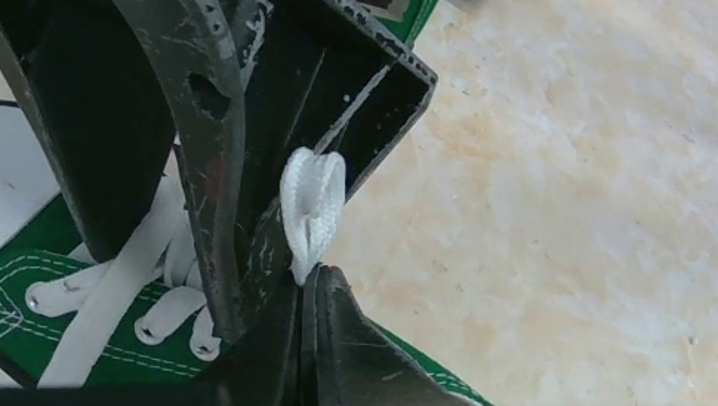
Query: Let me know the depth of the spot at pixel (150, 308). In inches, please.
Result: Estimated at 7.2 inches.
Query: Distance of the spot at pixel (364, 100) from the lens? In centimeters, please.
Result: It's roughly 15.1 centimeters from the lens.
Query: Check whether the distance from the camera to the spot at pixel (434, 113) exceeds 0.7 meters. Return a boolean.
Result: False
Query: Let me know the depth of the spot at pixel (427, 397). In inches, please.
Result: About 3.2 inches from the camera.
